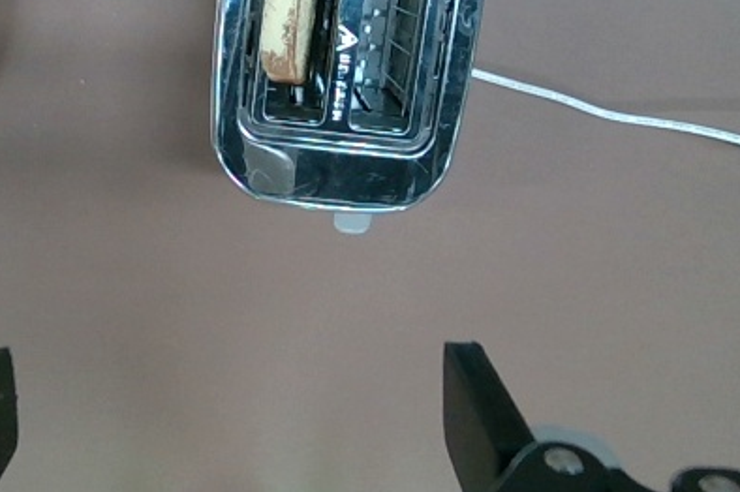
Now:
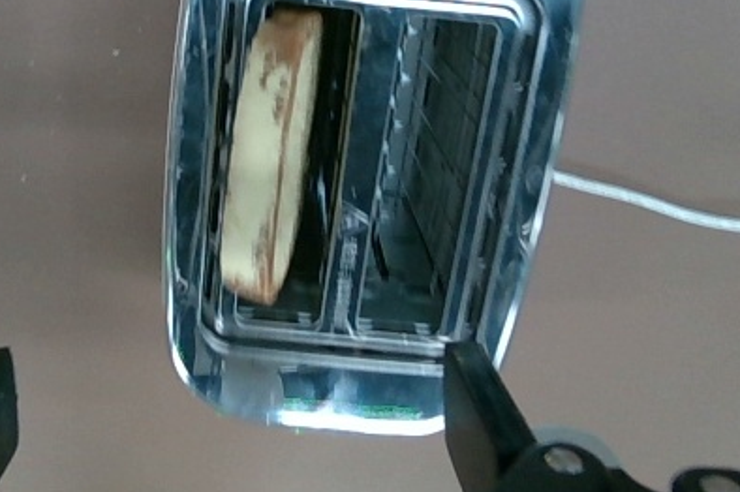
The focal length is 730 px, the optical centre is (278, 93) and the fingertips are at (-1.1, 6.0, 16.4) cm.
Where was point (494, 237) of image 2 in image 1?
[444, 55]
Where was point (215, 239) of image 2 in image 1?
[250, 55]
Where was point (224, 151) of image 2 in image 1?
out of view
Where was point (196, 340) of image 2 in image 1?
[235, 126]
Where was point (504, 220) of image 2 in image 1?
[450, 42]
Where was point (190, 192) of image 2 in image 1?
[235, 16]
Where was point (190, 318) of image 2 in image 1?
[232, 107]
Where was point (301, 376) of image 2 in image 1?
[310, 165]
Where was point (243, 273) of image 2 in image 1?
[276, 49]
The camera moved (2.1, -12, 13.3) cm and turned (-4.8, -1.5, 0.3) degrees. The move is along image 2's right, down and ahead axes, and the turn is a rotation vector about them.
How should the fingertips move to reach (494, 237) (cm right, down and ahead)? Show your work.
Match in image 1: (444, 55)
Lens distortion: small
With the camera's turn undone = (444, 55) rotated by (4.8, 1.5, -0.3) degrees = (465, -8)
Shift in y = -8 - 237 = -245 px
Pixels from centre = -8 - 93 = -101 px
Depth = (focal length · move down - pixels from centre · move ahead) / shift = (730 · (-12) - (-101) · 13.3) / (-245) = (-8760 - (-1343.3)) / (-245) = -7416.7 / (-245) = 30.3 cm
Right of the camera = (x - centre x) · depth / focal length = (494 - 278) · 30.3 / 730 = 9.0 cm
Down from the camera = (y - centre y) · depth / focal length = (237 - 93) · 30.3 / 730 = 6.0 cm
From the fingertips = (right, down, depth) - fingertips = (9.0, 6.0, 30.3) - (-1.1, 6.0, 16.4) = (10.1, 0.0, 13.9) cm
If I closed now, would that point be between the fingertips? no
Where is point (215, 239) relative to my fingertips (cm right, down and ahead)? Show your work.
Match in image 1: (250, 55)
Lens distortion: small
With the camera's turn undone = (250, 55) rotated by (4.8, 1.5, -0.3) degrees = (269, -7)
Shift in y = -7 - 239 = -246 px
Pixels from centre = -7 - 93 = -100 px
Depth = (focal length · move down - pixels from centre · move ahead) / shift = (730 · (-12) - (-100) · 13.3) / (-246) = (-8760 - (-1330)) / (-246) = -7430 / (-246) = 30.2 cm
Right of the camera = (x - centre x) · depth / focal length = (215 - 278) · 30.2 / 730 = -2.6 cm
Down from the camera = (y - centre y) · depth / focal length = (239 - 93) · 30.2 / 730 = 6.0 cm
From the fingertips = (right, down, depth) - fingertips = (-2.6, 6.0, 30.2) - (-1.1, 6.0, 16.4) = (-1.5, 0.0, 13.8) cm
If I closed now, would that point be between the fingertips? no
